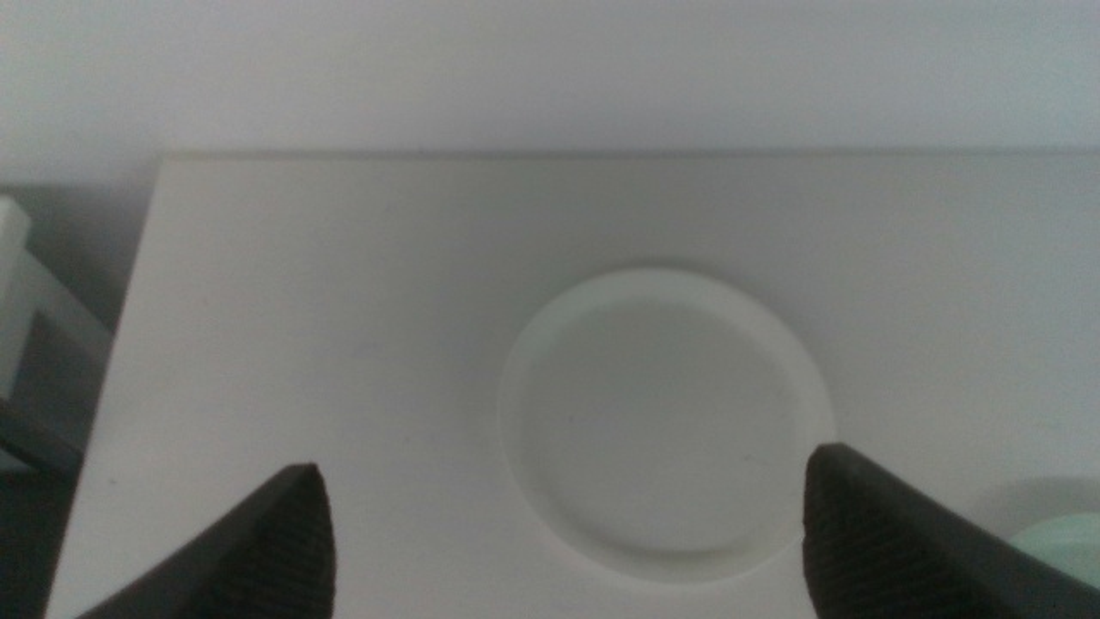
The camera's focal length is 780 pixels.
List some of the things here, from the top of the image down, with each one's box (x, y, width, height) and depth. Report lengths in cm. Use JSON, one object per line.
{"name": "white chair", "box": [0, 196, 112, 203], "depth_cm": 53.9}
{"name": "white plate", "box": [498, 268, 337, 315], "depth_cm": 43.5}

